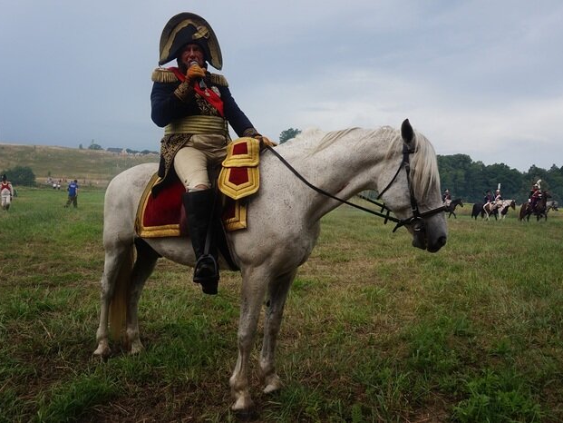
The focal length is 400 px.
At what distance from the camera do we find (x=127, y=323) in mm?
4346

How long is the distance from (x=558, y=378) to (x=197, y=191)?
3629 millimetres

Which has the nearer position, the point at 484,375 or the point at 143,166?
the point at 484,375

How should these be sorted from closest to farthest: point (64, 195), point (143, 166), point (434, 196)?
point (434, 196) → point (143, 166) → point (64, 195)

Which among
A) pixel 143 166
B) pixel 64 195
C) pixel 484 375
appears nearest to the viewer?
pixel 484 375

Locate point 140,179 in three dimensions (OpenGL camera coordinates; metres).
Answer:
(-1.50, 0.34, -4.21)

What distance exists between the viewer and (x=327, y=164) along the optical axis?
327 cm

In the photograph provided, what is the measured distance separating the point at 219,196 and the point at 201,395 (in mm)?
1751

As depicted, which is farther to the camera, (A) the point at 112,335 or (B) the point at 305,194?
(A) the point at 112,335

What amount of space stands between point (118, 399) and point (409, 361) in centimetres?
273

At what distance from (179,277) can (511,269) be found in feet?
20.6

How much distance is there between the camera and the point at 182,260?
3795mm

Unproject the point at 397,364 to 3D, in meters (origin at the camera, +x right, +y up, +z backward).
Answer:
(1.16, -1.52, -3.99)

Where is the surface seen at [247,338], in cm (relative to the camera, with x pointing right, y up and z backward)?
(-27, -103, -326)

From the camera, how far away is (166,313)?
5242mm

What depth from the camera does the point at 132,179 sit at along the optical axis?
4.23 m

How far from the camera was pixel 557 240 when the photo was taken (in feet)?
43.9

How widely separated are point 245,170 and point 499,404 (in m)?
2.74

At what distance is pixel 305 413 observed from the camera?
10.6ft

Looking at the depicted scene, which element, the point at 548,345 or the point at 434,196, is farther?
the point at 548,345

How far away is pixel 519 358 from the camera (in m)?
4.04

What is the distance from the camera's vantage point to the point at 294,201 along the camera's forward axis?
126 inches

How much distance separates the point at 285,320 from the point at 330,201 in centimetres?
244
